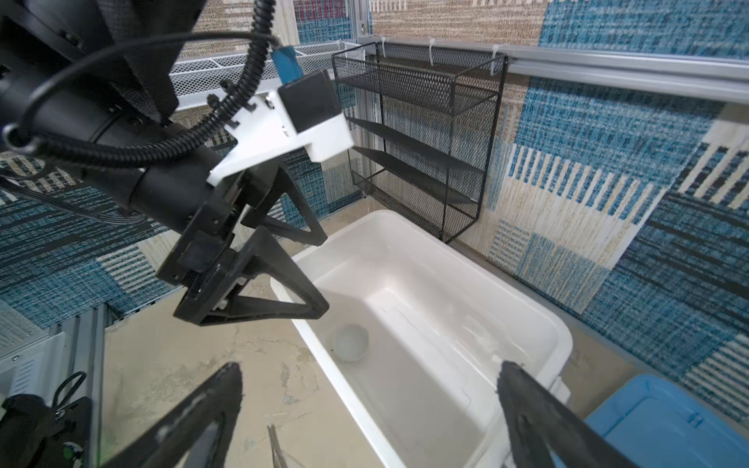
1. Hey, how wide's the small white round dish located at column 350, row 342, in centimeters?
6 centimeters, roughly.
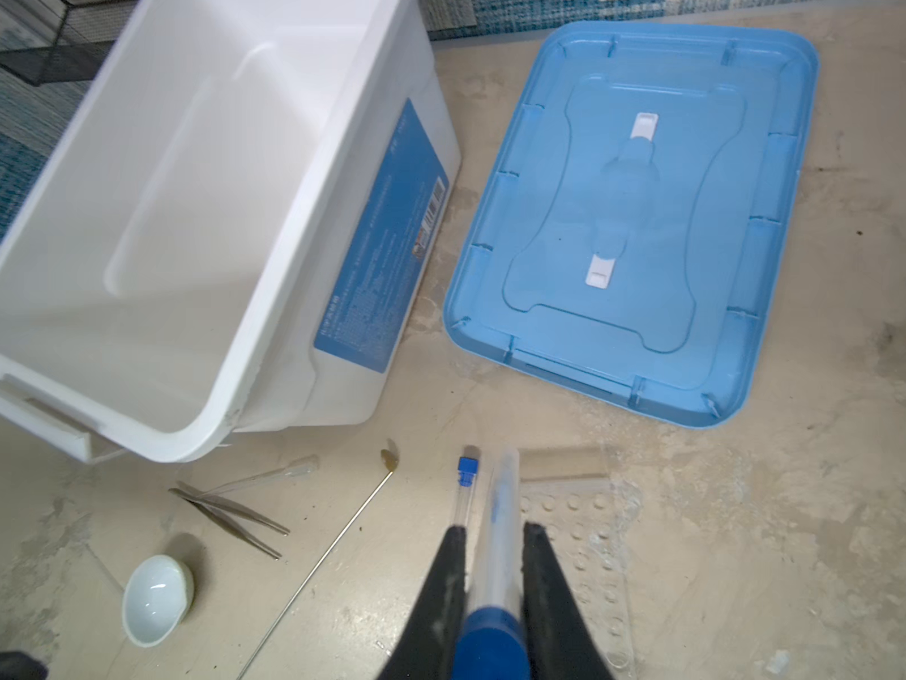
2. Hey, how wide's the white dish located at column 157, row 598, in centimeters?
6 centimeters, roughly.
